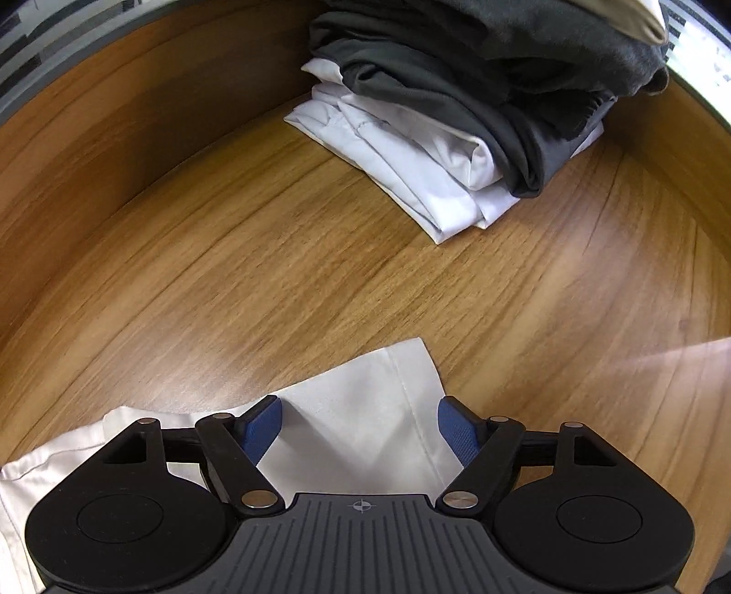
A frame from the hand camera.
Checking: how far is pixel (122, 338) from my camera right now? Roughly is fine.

That's 6 inches.

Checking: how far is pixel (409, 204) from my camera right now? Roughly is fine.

That's 7 inches.

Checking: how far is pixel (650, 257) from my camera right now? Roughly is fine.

That's 8 inches.

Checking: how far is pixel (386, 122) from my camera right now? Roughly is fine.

That's 7 inches.

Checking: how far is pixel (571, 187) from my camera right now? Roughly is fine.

That's 8 inches.

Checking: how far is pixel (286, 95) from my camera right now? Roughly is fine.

That's 9 inches.

